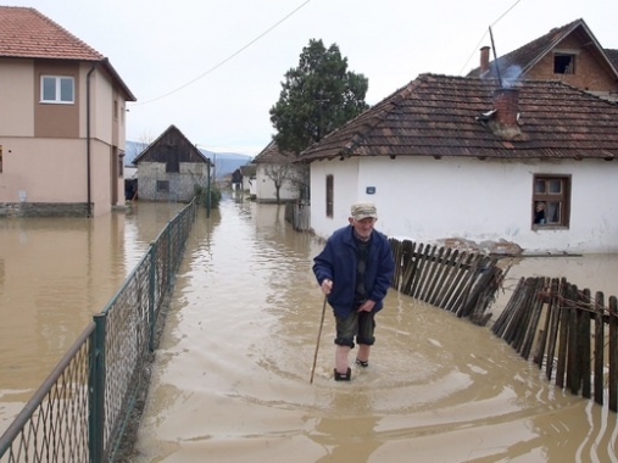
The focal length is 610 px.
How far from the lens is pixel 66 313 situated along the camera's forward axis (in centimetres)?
858

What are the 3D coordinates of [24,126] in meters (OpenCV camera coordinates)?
(-10.95, -4.07, 23.99)

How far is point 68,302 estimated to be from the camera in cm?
926

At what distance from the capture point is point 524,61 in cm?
2893

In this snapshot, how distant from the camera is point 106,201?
27.6 metres

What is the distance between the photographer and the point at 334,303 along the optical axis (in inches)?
230

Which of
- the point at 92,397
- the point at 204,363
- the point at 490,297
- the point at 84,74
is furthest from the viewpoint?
the point at 84,74

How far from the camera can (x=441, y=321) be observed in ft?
27.5

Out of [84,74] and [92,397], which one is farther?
[84,74]

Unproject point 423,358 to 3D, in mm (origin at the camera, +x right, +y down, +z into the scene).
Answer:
(1268, 1409, 6736)

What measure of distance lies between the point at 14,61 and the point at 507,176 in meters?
18.9

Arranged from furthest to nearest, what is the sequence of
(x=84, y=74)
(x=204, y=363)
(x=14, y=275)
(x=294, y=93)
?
(x=294, y=93) > (x=84, y=74) > (x=14, y=275) > (x=204, y=363)

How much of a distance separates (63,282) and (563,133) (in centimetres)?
1252

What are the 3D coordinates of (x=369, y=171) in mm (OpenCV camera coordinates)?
(1448, -1432, 14492)

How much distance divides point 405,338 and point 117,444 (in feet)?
13.7

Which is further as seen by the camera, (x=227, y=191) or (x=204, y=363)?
(x=227, y=191)

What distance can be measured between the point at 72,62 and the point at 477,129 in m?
16.5

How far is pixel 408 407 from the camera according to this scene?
5.34 metres

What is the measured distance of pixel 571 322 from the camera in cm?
565

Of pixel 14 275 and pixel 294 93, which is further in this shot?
pixel 294 93

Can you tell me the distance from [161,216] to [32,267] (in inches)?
621

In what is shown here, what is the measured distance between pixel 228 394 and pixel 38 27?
24652mm

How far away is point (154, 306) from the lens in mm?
7257
